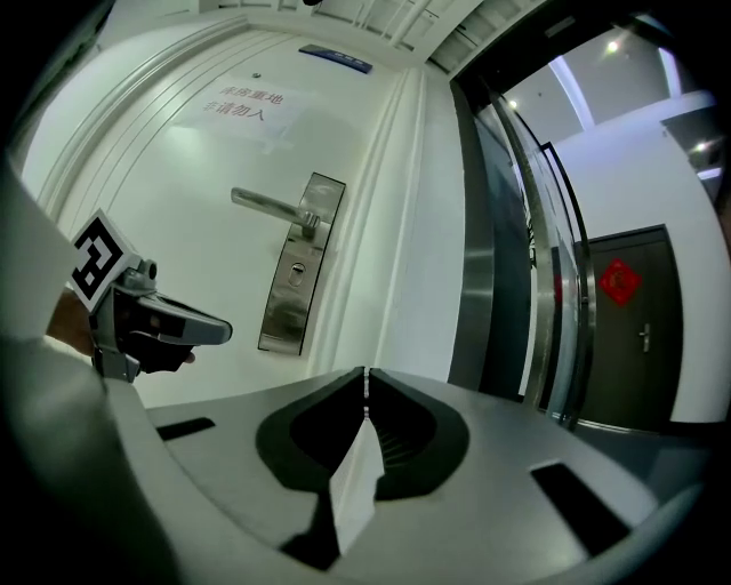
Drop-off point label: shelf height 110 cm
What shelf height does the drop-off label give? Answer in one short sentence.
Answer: The label gives a shelf height of 110 cm.
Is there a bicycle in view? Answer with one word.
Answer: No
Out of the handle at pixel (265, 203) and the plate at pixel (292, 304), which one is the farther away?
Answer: plate
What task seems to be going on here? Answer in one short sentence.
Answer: Someone seems to be using hand-held grippers to open a door.
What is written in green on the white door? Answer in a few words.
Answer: The writing is red, not green.
